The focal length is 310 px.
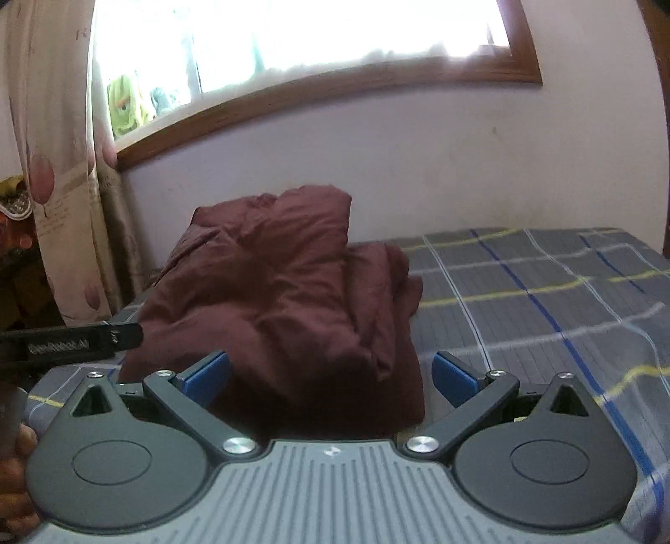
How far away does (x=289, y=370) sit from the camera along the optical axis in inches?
7.06

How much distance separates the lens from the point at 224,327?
210 mm

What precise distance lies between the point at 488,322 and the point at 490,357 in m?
0.072

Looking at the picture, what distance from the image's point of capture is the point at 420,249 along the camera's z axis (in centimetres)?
61.8

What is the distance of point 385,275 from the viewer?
24.9 cm

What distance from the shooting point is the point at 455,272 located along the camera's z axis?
49.7 cm

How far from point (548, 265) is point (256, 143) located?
28.22 inches

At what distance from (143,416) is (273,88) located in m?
0.789

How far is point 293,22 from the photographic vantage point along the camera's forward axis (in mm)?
618

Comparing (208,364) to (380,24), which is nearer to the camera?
(208,364)

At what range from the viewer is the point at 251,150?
0.738m

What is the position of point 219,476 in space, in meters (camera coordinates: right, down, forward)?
(-0.021, 0.034, 0.045)

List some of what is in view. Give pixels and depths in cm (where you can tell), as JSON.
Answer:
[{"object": "curtain", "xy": [55, 167]}, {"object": "garment", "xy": [276, 293], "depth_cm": 23.1}]

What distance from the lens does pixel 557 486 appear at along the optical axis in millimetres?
35

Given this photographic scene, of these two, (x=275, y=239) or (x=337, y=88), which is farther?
(x=337, y=88)

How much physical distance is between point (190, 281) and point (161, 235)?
778mm

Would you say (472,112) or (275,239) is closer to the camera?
(275,239)

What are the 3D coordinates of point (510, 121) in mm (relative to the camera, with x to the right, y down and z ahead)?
(419, -392, 598)
